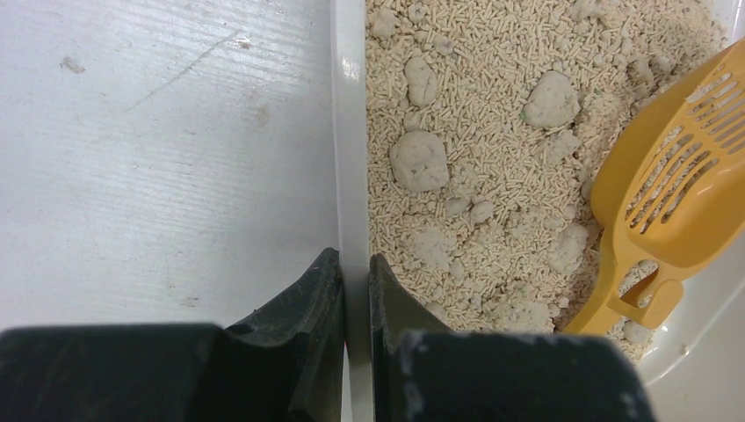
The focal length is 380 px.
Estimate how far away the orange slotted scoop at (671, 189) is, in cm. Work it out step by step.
Actual size ~ 13.5 cm
Edges: (645, 325), (695, 70)
Apparent size = sqrt((695 - 645)**2 + (325 - 70)**2) = 260 px
Depth = focal length * actual size / apparent size = 380 * 13.5 / 260 = 19.7 cm
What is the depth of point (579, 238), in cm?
22.0
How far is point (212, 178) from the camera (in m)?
0.184
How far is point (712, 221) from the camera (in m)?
0.220
